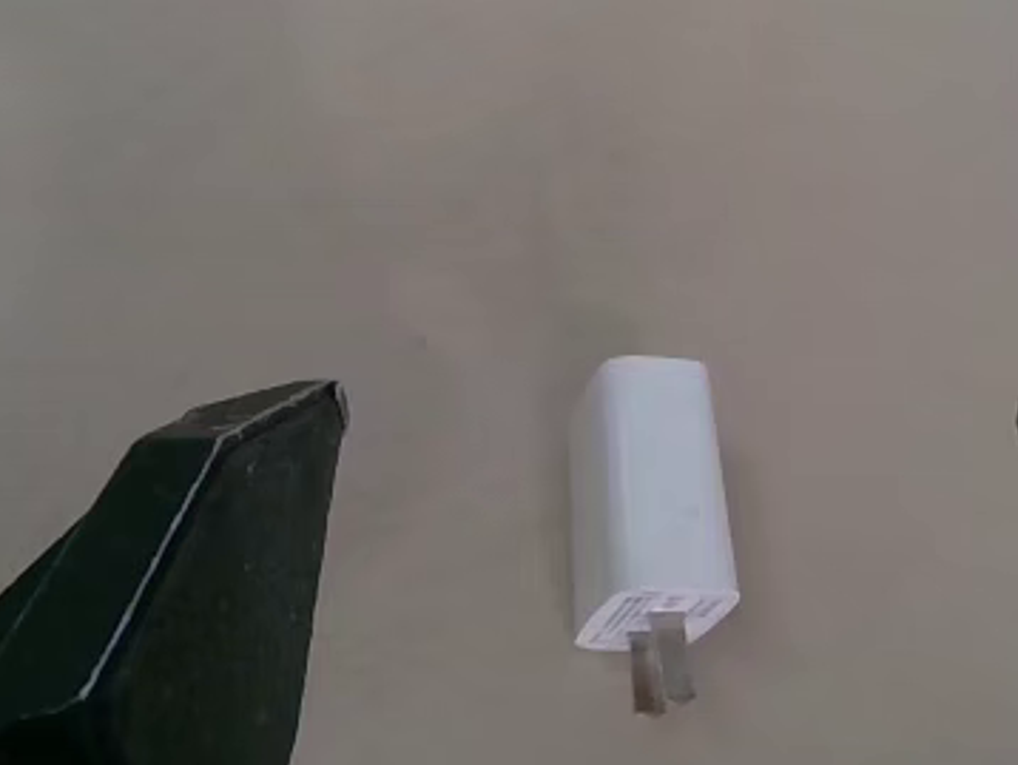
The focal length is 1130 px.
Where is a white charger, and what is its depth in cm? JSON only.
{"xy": [649, 507], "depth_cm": 19.4}
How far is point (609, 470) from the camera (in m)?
0.200
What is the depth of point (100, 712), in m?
0.058
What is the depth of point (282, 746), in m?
0.083
